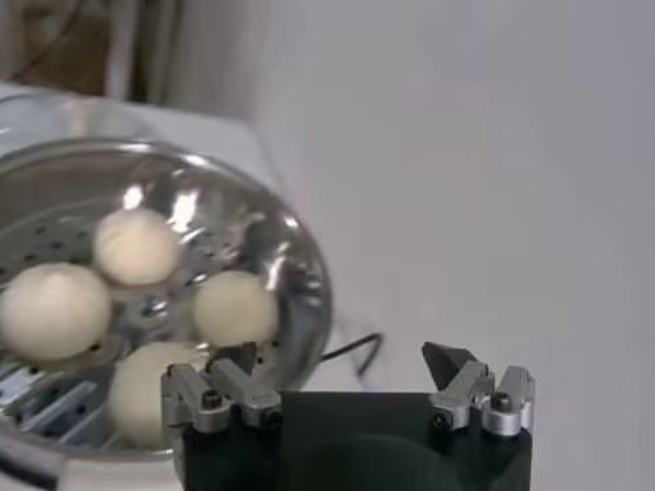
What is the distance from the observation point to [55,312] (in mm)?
304

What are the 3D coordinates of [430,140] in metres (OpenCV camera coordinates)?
(0.111, -0.114, 0.484)

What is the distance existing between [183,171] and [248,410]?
1.133 ft

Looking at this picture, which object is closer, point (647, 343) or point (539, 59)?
point (647, 343)

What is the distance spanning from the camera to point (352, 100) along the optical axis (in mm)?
613

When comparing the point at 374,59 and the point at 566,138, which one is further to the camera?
the point at 374,59

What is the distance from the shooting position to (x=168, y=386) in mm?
169

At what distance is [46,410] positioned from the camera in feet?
0.97

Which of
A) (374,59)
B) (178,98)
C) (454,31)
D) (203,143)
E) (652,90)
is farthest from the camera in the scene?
(178,98)

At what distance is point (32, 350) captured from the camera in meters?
0.30

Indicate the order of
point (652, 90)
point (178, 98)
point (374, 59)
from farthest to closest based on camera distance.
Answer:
1. point (178, 98)
2. point (374, 59)
3. point (652, 90)

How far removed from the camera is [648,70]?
0.30 m

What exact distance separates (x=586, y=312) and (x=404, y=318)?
21.6 cm

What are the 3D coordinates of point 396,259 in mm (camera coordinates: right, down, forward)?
(83, 17, 535)

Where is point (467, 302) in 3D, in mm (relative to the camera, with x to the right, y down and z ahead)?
(139, 56, 440)

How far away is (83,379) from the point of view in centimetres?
32.0

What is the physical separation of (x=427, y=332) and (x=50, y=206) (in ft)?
1.32

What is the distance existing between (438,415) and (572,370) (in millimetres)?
256

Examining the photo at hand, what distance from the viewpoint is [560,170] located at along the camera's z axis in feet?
1.17

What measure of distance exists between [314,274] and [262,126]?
1.957ft

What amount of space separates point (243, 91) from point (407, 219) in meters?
0.63

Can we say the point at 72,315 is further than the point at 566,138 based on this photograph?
No

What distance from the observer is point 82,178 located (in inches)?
16.14
